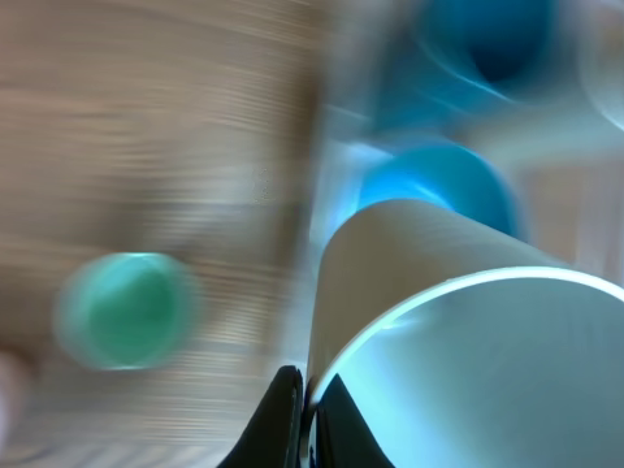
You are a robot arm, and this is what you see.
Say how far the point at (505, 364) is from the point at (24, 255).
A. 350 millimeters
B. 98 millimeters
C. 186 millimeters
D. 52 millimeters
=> A
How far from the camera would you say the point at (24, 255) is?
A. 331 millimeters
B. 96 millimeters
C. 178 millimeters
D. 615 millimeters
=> A
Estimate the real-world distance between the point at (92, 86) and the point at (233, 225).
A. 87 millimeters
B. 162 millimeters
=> B
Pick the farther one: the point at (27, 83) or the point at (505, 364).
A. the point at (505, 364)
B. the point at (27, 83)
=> B
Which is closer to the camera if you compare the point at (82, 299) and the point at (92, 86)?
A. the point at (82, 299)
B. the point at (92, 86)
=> A
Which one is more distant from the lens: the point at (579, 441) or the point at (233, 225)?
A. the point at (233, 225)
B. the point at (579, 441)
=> A
